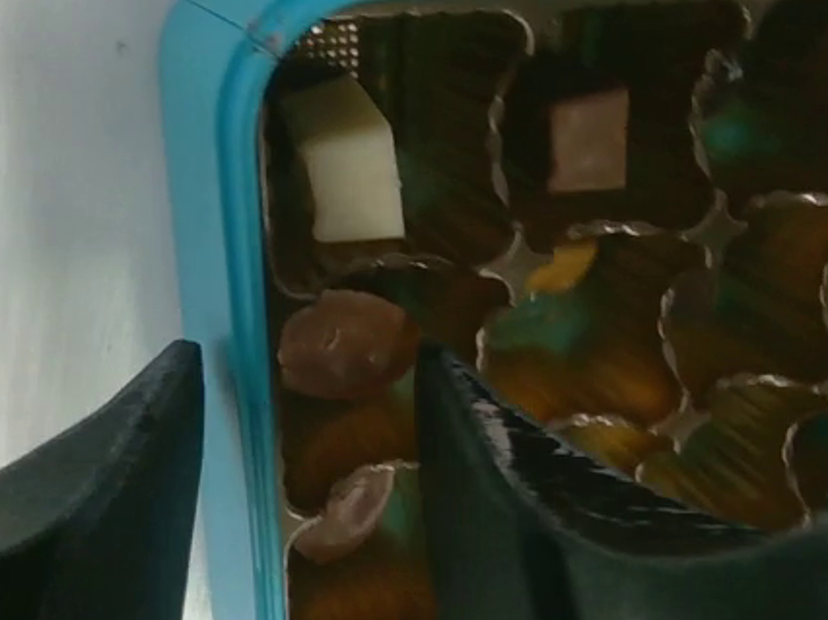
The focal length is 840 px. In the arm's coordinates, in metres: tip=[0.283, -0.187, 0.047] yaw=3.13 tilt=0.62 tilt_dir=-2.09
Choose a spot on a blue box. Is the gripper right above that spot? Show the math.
Blue box: at (255, 0)
Going straight down, the gripper lands at: (255, 284)
Offset right in the image ≈ -0.011 m
Offset up in the image ≈ 0.062 m
Image right, in the arm's axes = (cos(yaw), sin(yaw)) = (cos(3.13), sin(3.13)) = (-1.000, 0.012)
Image up, in the arm's axes = (-sin(yaw), cos(yaw)) = (-0.012, -1.000)
Move = offset right × image right + offset up × image up = -0.011 × (-1.000, 0.012) + 0.062 × (-0.012, -1.000) = (0.010, -0.062) m
Goal = tip + move = (0.283, -0.187) + (0.010, -0.062) = (0.293, -0.249) m
Distance to move = √(0.010² + (-0.062)²) = 0.063 m
Lined up (within 0.02 m)? 0.063 ≥ 0.02, so no
